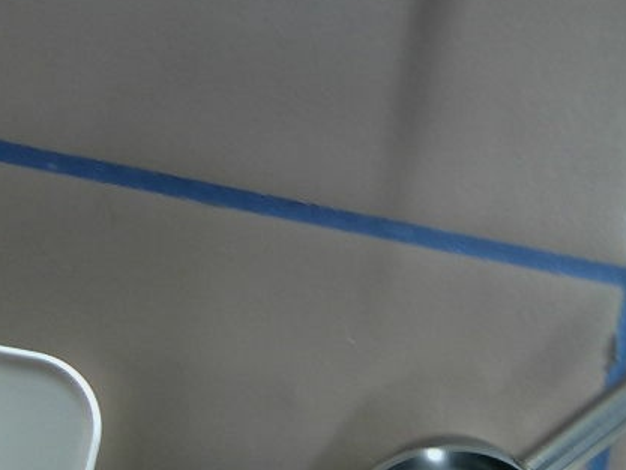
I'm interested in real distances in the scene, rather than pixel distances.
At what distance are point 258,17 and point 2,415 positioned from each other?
217mm

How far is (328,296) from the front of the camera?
1.076 feet

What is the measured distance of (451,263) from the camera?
1.095ft

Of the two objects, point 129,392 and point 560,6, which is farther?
point 560,6

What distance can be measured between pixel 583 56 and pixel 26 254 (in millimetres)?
281

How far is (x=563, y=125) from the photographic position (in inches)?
13.40

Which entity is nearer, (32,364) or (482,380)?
(32,364)

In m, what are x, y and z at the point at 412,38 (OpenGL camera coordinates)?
(0.047, 0.093, -0.334)

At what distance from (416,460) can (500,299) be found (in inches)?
3.39

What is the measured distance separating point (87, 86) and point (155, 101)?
0.103 ft

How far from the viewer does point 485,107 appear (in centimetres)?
33.7

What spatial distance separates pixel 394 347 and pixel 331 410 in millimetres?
42

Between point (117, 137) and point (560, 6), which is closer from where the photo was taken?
point (117, 137)

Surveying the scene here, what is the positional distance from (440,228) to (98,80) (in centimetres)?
17.4

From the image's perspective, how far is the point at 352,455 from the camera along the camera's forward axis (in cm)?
32.7

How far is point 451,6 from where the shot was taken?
336 millimetres

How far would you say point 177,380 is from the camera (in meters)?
0.321

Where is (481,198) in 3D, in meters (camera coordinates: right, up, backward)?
(0.081, 0.017, -0.336)

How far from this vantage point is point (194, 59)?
1.063 ft

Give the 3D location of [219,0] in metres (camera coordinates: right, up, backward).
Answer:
(-0.043, 0.109, -0.325)

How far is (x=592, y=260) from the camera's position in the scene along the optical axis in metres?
0.341
